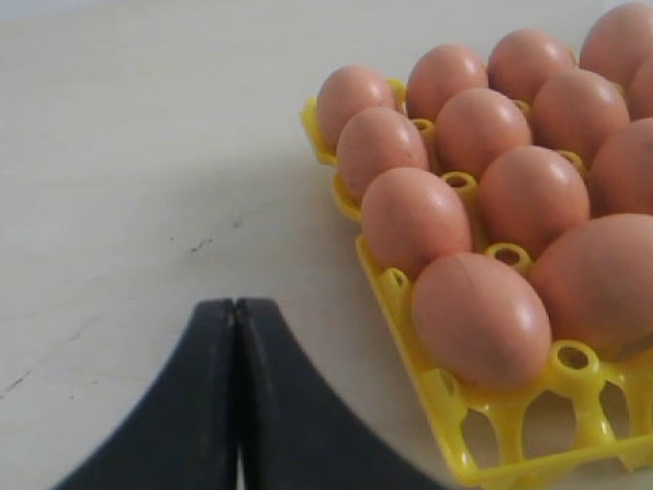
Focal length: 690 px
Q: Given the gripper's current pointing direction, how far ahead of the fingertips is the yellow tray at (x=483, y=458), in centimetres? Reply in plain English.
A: For the fingertips to be even with the yellow tray at (x=483, y=458), the arm must advance 9.4 cm.
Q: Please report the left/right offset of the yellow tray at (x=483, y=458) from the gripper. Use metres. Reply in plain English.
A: The lateral move that lines the hand up with the yellow tray at (x=483, y=458) is 0.089 m to the right.
